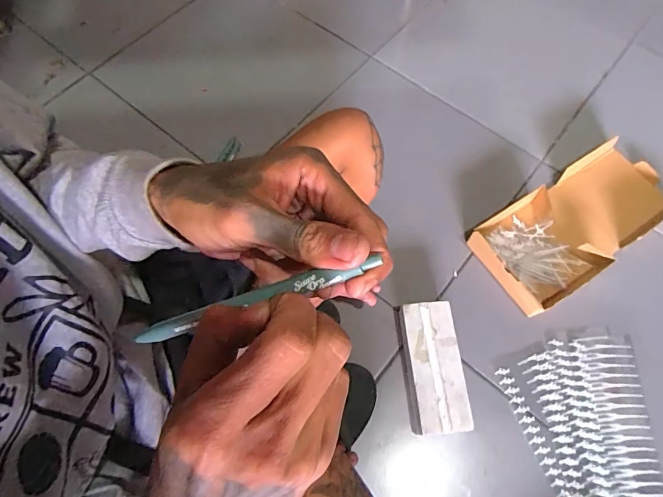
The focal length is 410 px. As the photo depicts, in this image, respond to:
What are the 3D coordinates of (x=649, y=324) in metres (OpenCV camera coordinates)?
(0.499, 0.119, 0.630)

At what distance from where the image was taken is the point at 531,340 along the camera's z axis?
0.629 m

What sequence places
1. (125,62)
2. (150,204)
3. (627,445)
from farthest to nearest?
(125,62) > (627,445) > (150,204)

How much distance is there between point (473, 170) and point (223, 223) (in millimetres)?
607

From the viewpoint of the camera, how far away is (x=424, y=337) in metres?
0.592

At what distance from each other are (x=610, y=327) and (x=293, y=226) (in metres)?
0.639

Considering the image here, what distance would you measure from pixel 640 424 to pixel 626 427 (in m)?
0.021

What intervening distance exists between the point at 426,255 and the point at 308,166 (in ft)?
1.559

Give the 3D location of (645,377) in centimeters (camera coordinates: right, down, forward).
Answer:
(47.1, 19.3, 60.4)

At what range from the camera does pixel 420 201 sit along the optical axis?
2.248 ft

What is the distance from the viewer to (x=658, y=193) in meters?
0.691

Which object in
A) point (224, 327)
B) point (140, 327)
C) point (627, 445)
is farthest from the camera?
point (627, 445)

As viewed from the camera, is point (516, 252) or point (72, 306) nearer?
point (72, 306)

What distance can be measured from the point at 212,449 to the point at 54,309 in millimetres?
241

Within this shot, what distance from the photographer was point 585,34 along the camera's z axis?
845 mm

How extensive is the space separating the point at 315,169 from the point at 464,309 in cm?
50.5

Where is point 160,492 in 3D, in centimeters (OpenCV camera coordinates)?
(-7.4, 10.5, 18.2)

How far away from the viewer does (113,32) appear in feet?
3.024

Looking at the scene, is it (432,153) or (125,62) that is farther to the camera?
(125,62)

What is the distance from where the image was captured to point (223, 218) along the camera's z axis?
0.664 ft

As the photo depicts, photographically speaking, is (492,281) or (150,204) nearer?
(150,204)

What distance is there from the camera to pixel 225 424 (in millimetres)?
155

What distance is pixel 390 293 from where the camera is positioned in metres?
0.648
